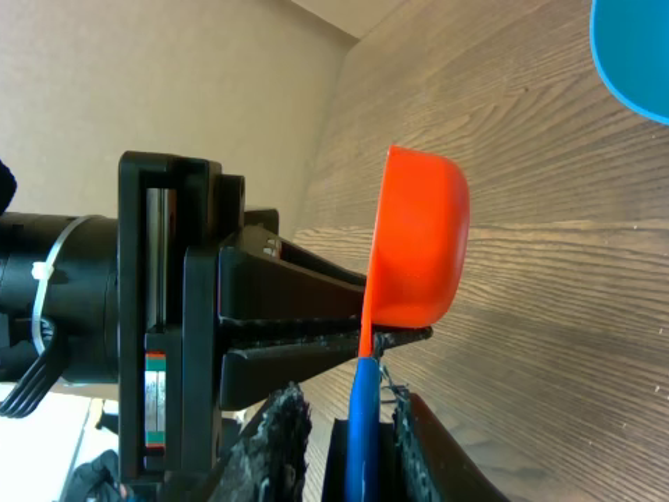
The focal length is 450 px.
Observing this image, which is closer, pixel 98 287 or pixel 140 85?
pixel 98 287

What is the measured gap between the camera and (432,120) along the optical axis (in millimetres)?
524

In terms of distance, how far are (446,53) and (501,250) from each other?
0.292 m

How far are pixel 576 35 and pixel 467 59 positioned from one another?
15.1 cm

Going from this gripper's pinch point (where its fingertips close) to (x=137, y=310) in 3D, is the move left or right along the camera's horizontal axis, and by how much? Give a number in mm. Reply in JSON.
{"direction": "left", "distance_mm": 58}

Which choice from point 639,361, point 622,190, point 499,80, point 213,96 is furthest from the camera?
point 213,96

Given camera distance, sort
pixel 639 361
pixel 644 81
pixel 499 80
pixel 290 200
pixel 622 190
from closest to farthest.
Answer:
pixel 644 81 → pixel 639 361 → pixel 622 190 → pixel 499 80 → pixel 290 200

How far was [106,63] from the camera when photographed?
2.407 feet

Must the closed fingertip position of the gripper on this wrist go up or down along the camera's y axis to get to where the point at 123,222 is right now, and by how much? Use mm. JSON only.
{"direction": "up", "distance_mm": 42}

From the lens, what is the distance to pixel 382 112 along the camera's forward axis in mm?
663

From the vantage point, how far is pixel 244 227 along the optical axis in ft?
0.547

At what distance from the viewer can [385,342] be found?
0.153m

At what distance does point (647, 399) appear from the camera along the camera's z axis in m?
0.235

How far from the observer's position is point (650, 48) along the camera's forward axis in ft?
0.688

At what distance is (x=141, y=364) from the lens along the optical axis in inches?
5.11

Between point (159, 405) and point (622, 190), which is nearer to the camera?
point (159, 405)

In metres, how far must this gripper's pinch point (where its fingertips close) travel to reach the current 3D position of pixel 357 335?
0.055

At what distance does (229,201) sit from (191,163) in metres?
0.026

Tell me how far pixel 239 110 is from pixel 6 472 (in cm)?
226.2

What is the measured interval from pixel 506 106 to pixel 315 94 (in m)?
0.550

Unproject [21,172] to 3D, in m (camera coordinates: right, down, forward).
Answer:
(-0.474, -0.120, 0.701)

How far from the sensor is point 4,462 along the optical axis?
2133 mm

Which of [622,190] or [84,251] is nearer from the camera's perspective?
[84,251]

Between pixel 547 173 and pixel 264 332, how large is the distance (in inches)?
11.29

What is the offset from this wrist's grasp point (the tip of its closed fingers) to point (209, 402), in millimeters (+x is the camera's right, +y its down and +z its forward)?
(-40, 9, 37)

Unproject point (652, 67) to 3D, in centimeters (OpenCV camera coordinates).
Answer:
(14.9, -8.6, 20.3)

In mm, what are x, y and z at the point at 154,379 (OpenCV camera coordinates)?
(-51, 37, 131)
